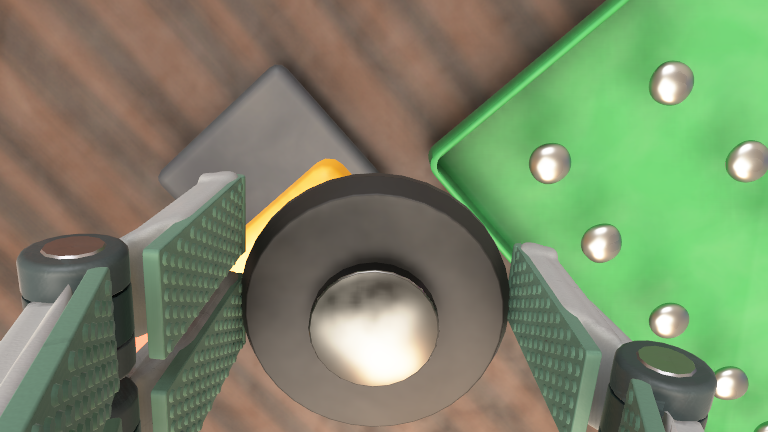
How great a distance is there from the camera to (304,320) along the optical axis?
184 millimetres

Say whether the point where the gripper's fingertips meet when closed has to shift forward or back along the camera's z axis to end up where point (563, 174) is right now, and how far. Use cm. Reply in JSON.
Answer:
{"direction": "forward", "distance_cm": 18.3}

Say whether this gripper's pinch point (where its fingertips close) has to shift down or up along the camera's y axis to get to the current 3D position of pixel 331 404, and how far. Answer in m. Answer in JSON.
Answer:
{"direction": "down", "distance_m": 0.039}

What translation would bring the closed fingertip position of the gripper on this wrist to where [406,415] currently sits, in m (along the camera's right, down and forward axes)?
(0.010, 0.043, 0.023)

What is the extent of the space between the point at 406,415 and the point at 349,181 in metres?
0.082

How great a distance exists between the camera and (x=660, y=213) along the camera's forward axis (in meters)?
0.408

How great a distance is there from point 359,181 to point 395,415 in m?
0.081

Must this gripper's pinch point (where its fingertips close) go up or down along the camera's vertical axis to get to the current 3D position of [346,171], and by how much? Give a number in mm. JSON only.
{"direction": "up", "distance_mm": 44}

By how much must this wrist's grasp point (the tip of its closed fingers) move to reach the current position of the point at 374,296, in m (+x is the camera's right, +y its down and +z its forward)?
(0.000, -0.001, -0.001)

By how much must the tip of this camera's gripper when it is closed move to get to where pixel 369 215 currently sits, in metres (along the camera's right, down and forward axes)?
(-0.002, -0.025, 0.001)

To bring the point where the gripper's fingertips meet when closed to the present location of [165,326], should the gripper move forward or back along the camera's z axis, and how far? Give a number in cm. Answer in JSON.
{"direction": "back", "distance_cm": 4.8}

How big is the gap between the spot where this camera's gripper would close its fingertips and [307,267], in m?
0.023

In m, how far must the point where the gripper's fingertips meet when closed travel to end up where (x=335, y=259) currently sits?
0.017

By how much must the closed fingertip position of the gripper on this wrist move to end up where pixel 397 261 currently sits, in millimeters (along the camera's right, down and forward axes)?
(6, -11, 4)

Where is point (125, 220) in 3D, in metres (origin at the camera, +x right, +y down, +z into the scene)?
(-0.188, 0.003, 0.423)

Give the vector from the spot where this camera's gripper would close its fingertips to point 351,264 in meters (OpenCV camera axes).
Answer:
(-0.008, -0.010, 0.004)

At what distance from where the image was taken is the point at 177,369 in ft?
0.455

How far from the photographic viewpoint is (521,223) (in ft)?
1.354

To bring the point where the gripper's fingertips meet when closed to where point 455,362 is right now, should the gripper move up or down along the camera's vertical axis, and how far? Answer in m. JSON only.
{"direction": "down", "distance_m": 0.023}

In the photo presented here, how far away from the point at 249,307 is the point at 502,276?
81mm
